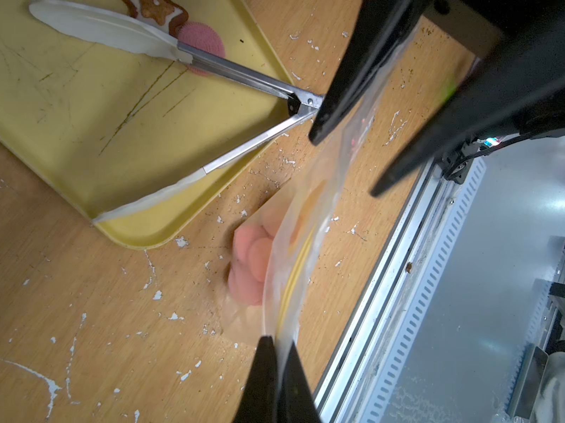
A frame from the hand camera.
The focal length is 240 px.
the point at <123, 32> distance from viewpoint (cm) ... 17.7
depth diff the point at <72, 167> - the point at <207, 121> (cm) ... -4.7
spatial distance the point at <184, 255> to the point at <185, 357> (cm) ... 9.6
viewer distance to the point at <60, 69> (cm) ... 17.3
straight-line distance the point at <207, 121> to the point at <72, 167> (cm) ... 11.5
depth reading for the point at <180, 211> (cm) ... 21.8
